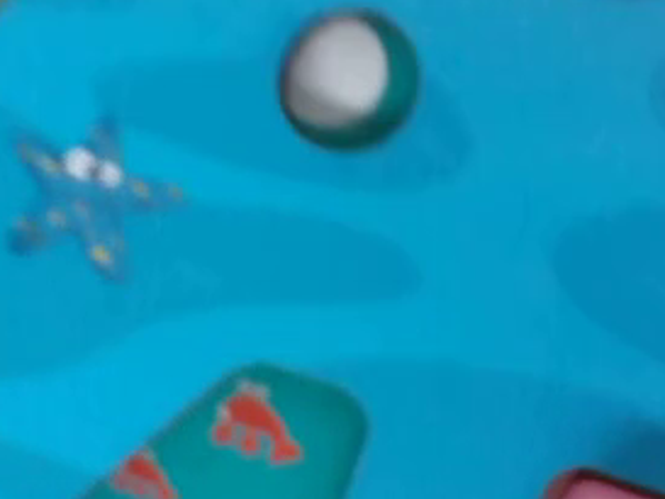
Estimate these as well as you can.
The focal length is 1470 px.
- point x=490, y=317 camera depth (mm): 133
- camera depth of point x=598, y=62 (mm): 131
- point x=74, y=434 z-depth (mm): 137
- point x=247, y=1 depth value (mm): 134
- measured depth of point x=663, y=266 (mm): 131
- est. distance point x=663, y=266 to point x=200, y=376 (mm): 42
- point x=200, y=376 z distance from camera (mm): 136
